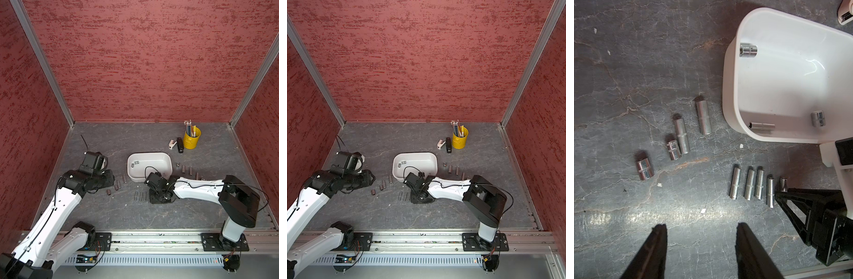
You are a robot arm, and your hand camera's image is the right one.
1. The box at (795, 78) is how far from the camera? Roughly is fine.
Looks like 33 cm.
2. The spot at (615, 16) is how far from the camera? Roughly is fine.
Looks like 22 cm.
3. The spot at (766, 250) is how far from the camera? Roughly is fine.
Looks like 32 cm.
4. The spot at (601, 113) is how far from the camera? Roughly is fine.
Looks like 22 cm.
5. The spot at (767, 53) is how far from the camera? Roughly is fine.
Looks like 30 cm.
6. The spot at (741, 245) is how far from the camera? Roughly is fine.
Looks like 8 cm.
